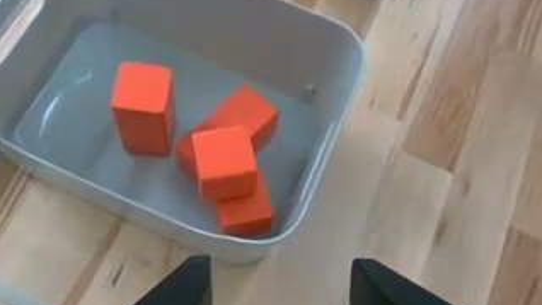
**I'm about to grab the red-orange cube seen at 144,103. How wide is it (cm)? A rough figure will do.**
3

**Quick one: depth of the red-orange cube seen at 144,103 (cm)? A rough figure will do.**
30

